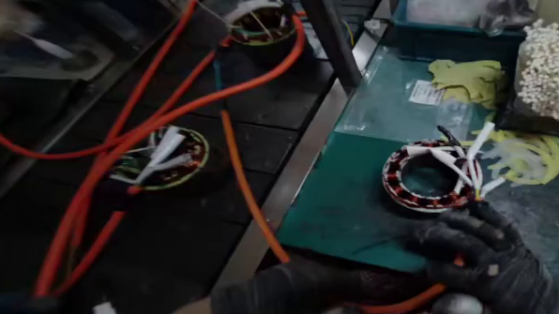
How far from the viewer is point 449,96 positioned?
16.60 inches

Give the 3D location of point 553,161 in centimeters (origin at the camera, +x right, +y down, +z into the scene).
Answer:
(36.1, 0.4, 30.3)

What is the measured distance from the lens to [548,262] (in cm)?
25.4

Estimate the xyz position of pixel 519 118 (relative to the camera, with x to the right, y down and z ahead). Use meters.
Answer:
(0.330, -0.079, 0.336)

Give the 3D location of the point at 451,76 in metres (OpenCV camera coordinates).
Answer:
(0.265, -0.177, 0.422)

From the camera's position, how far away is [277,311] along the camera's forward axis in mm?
268

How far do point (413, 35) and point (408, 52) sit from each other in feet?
0.144

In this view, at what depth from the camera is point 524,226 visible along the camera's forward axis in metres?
0.284

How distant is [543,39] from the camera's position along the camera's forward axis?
0.255m

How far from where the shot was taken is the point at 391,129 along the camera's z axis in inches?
16.65

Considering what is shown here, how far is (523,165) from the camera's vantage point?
0.316 m

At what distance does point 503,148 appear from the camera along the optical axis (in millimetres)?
339

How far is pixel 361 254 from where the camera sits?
1.193ft
